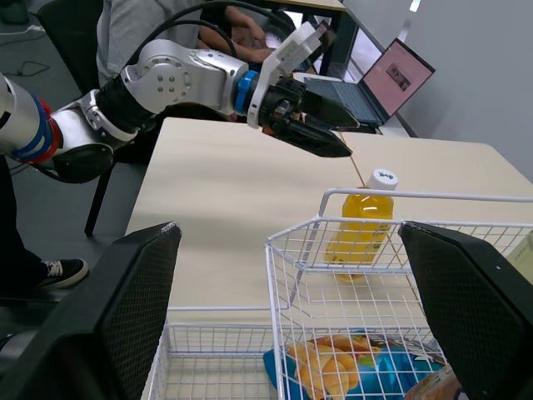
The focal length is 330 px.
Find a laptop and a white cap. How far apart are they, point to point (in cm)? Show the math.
Laptop: at (398, 72), depth ≈ 121.3 cm
White cap: at (381, 179), depth ≈ 36.0 cm
Gap across the image ≈ 59.6 cm
Depth gap = 121.3 − 36.0 = 85.3 cm
Distance = √(gap across the image² + depth gap²) = √(59.6² + 85.3²) = 104.1 cm
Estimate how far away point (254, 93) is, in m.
0.344
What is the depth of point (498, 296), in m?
0.063
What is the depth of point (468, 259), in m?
0.071
